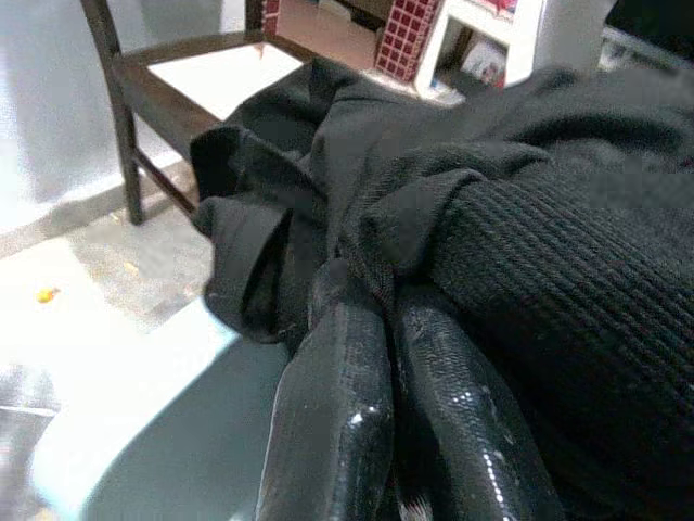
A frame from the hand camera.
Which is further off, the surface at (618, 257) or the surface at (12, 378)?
The surface at (12, 378) is more distant.
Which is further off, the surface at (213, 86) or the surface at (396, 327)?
The surface at (213, 86) is more distant.
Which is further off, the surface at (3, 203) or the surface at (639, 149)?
The surface at (3, 203) is more distant.
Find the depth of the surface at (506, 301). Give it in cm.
6.6 cm.
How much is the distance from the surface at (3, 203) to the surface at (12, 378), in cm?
My estimate is 33.3 cm.
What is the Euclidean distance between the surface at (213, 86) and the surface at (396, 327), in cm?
I'd say 77.2 cm.
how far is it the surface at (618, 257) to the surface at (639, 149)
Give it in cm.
Somewhere around 4.9 cm.
